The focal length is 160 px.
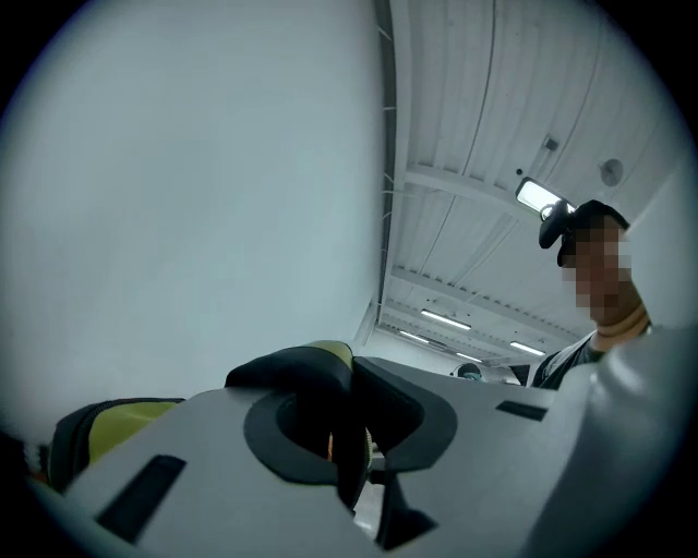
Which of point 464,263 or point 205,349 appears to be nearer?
point 205,349

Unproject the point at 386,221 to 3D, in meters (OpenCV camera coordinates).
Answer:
(0.525, -0.790, 2.170)

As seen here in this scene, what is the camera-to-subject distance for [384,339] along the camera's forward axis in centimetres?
624.1

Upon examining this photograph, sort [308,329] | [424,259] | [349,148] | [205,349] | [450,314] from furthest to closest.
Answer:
[450,314]
[424,259]
[308,329]
[349,148]
[205,349]

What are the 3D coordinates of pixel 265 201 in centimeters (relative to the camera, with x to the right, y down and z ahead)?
(-26.9, -25.4, 47.4)

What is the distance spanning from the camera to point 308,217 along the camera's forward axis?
2.350 ft

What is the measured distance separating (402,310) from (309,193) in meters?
4.578

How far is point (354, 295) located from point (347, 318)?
301 mm

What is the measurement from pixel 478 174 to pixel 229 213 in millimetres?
1923

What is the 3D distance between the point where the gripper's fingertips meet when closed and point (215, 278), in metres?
0.470

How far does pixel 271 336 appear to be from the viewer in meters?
0.688

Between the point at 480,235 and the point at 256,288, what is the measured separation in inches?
95.10

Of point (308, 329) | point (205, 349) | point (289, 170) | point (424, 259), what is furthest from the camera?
point (424, 259)

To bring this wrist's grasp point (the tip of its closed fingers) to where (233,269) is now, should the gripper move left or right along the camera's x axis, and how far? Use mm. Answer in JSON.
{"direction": "left", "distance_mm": 354}

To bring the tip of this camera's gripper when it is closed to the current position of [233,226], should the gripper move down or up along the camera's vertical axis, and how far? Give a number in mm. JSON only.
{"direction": "up", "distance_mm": 203}

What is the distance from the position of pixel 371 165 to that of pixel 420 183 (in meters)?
0.504

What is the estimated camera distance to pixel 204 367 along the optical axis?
0.379 metres

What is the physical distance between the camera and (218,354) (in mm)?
431

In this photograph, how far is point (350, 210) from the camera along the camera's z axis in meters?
1.145

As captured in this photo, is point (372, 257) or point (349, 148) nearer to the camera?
point (349, 148)

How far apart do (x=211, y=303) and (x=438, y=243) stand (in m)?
2.607

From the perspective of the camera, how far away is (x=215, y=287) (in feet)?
1.282

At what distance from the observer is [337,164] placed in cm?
78.3

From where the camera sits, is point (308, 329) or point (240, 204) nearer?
point (240, 204)

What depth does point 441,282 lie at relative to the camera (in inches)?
119.97

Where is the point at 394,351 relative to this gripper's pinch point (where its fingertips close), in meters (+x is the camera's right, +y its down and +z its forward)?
(1.769, 2.774, 5.865)

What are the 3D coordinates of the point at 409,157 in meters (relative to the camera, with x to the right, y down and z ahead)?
(0.606, -1.211, 1.366)
